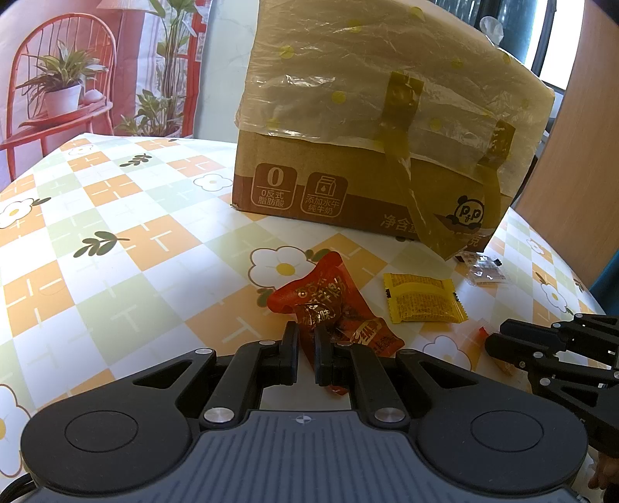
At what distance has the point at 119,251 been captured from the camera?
0.189m

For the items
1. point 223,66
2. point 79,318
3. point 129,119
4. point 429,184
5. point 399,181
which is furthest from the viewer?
point 223,66

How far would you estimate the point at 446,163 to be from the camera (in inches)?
8.87

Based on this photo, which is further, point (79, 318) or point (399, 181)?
point (399, 181)

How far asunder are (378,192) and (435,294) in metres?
0.100

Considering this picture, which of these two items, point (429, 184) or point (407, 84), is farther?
point (429, 184)

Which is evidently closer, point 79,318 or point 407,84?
point 79,318

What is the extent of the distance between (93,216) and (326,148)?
0.216m

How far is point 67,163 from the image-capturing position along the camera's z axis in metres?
0.274

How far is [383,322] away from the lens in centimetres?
17.5

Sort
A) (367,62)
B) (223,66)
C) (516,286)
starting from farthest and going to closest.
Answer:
1. (223,66)
2. (516,286)
3. (367,62)

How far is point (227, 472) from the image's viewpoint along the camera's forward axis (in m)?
0.042

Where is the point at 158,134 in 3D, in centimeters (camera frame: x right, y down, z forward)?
(-61.3, -53.5, 102.1)

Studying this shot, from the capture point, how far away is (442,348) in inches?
7.37

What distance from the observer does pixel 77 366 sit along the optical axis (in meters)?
0.116

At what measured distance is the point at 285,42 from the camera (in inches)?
6.38

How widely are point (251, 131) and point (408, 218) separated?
16.4 cm

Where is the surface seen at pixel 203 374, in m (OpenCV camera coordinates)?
(-0.031, 0.035, 0.081)

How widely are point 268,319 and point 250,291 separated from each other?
2.6cm

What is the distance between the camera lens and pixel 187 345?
0.491 feet

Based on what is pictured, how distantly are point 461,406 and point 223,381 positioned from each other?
64 mm

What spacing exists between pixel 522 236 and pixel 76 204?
636 mm

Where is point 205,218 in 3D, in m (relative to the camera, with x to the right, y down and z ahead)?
(-0.087, -0.038, 0.243)
